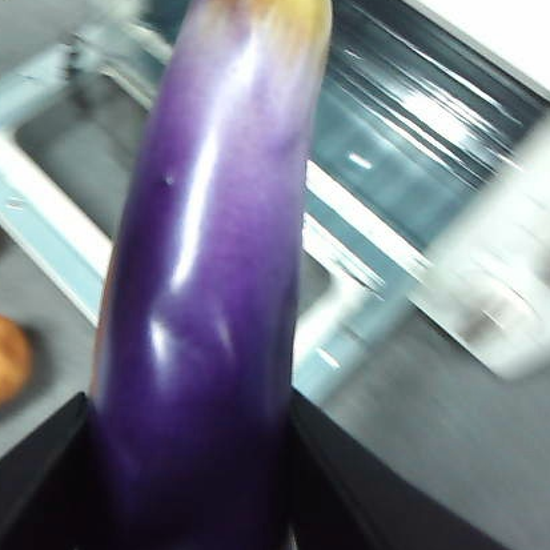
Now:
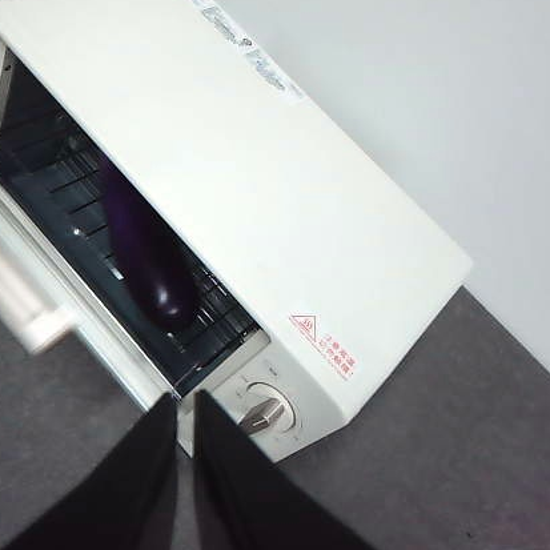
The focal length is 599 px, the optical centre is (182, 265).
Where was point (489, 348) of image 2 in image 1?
out of view
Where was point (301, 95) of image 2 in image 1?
out of view
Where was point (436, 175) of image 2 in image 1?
out of view
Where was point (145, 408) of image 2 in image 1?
[380, 281]
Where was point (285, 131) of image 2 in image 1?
out of view
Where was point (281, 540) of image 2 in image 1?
on the gripper
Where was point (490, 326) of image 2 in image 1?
out of view
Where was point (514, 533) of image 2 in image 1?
out of view
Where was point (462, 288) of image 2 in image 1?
out of view
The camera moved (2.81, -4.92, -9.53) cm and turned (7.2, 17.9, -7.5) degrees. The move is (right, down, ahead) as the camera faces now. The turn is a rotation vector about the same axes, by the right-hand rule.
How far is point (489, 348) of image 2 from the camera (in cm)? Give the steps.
Match in image 1: out of view, so can't triangulate
Depth by eye ≈ 73.5 cm
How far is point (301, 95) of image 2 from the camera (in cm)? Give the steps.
Match in image 1: out of view, so can't triangulate
Depth by eye ≈ 49.8 cm
